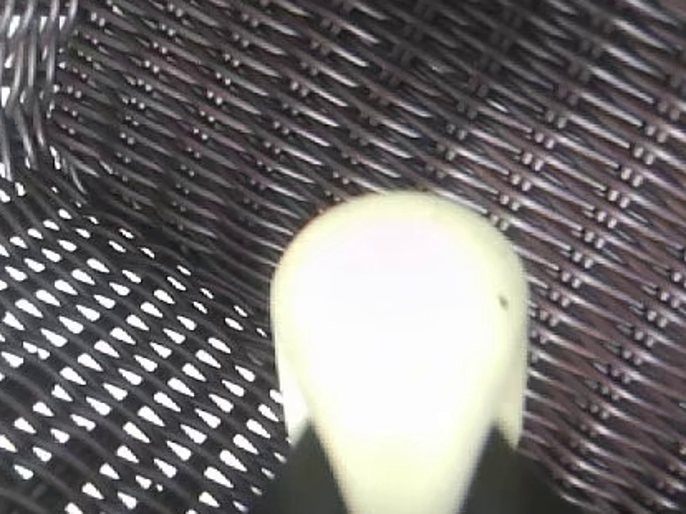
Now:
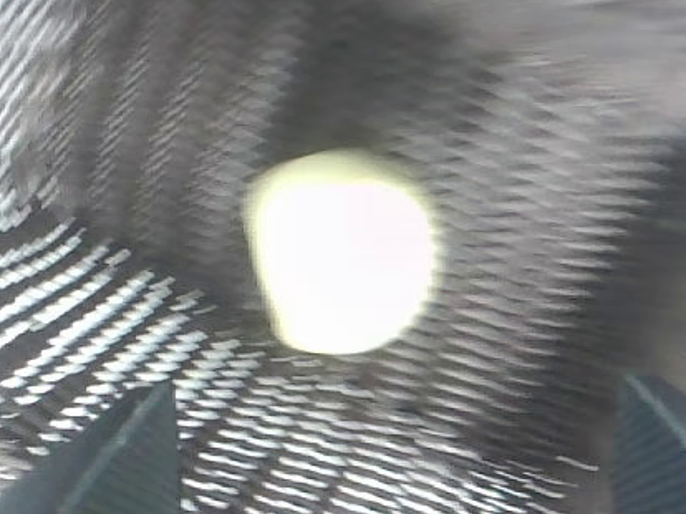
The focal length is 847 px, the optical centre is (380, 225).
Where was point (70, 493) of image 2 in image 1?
on the gripper
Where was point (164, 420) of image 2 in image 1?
on the gripper
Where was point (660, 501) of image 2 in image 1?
on the gripper
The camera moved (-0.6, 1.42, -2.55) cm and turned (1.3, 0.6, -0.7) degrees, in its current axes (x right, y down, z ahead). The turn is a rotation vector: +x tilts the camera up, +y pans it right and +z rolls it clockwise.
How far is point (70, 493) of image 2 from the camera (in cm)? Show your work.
Same point in image 1: it moves with the camera, so can't triangulate
Depth ~ 8.8 cm
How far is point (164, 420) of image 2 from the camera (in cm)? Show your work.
Same point in image 1: it moves with the camera, so can't triangulate
Depth ~ 11.3 cm
